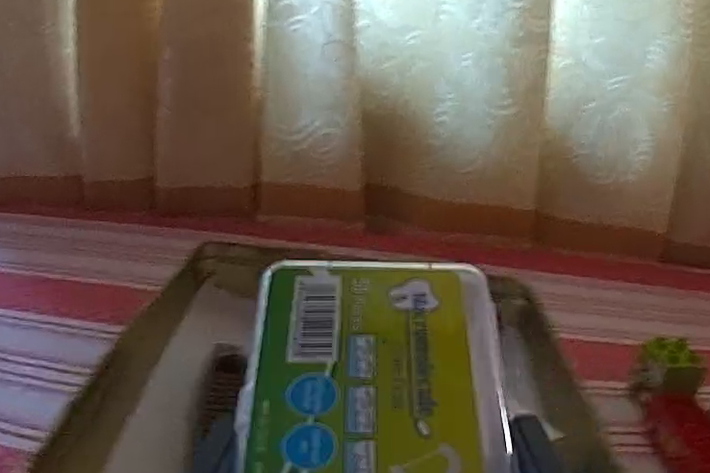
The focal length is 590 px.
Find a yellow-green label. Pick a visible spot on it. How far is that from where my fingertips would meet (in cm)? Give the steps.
Where the fingertips would meet: at (375, 432), depth ≈ 13.1 cm
Yellow-green label: at (364, 461), depth ≈ 9.9 cm
Ahead = object depth − fingertip depth = 9.9 − 13.1 = -3.2 cm
Right of the fingertips ≈ -0.2 cm
Down from the fingertips ≈ -0.3 cm
Distance = √(ahead² + right² + down²) = √((-3.2)² + (-0.2)² + (-0.3)²) = 3.2 cm
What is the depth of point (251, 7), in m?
0.42
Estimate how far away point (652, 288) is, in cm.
49.7
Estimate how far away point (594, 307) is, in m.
0.45
